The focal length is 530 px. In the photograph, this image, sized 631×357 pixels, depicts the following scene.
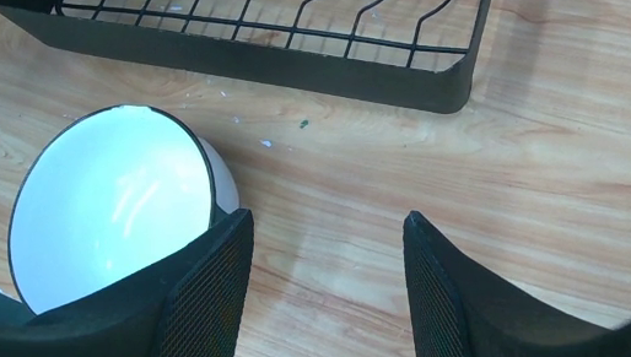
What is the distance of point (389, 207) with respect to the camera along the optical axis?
0.938ft

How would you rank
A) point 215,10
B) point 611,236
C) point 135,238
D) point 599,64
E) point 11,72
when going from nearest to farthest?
point 611,236 < point 599,64 < point 135,238 < point 215,10 < point 11,72

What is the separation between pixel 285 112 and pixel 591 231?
180mm

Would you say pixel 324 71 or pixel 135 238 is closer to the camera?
pixel 324 71

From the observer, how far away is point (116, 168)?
0.978 ft

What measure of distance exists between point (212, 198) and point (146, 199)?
0.283ft

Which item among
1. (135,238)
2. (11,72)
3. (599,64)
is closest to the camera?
(599,64)

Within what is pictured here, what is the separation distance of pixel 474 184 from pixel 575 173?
2.01 inches

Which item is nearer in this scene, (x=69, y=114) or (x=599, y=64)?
(x=599, y=64)

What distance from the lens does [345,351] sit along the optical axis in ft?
0.900

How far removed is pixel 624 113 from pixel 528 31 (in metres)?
0.069

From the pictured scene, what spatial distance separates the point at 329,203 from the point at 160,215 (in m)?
0.100

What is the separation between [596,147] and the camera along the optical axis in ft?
0.863

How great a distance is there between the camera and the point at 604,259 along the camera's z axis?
249 millimetres

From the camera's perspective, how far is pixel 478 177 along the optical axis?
27.7cm

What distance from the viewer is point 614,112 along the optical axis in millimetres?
265

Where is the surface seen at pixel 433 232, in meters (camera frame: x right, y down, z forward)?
(0.028, 0.012, 0.121)

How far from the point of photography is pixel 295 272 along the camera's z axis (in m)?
0.292

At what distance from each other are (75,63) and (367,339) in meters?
0.275

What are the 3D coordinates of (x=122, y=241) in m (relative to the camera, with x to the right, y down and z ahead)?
(-0.108, 0.035, 0.306)

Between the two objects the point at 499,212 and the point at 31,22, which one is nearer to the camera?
the point at 499,212

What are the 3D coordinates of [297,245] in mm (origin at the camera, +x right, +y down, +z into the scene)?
(-9, 37, 296)

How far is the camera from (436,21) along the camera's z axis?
304 millimetres
